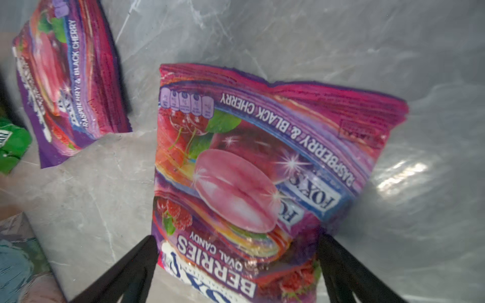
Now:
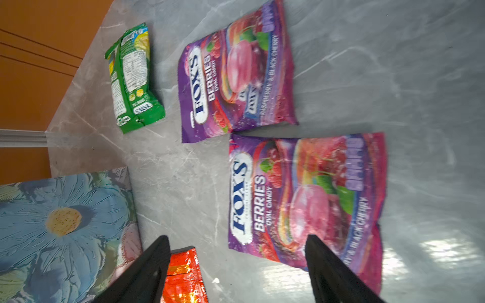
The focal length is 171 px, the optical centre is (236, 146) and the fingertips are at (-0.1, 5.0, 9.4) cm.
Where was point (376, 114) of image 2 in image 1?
[191, 53]
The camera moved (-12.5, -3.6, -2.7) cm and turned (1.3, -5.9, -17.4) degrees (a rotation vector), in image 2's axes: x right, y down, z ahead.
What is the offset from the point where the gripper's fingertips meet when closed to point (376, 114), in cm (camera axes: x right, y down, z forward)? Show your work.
Same point in image 1: (191, 53)
Lens distortion: small
With the camera's turn undone = (191, 53) rotated by (-1.3, 5.9, 17.4) degrees = (238, 53)
Disparity in x = 238 − 376 = -138 px
Pixels from centre = 238 − 236 = 2 px
Depth = (focal length × move right − pixels from centre × move ahead) / disparity = (171 × (-12.5) − 2 × (-2.7)) / (-138) = (-2137.5 − (-5.4)) / (-138) = -2132.1 / (-138) = 15.4 cm
Right of the camera = (x − centre x) × depth / focal length = (376 − 236) × 15.4 / 171 = 12.6 cm
Down from the camera = (y − centre y) × depth / focal length = (114 − 146) × 15.4 / 171 = -2.9 cm
Offset = (right, down, depth) − fingertips = (12.6, -2.9, 15.4) − (-0.1, 5.0, 9.4) = (12.7, -7.9, 6.0) cm
Would the fingertips close on that exact spot? no
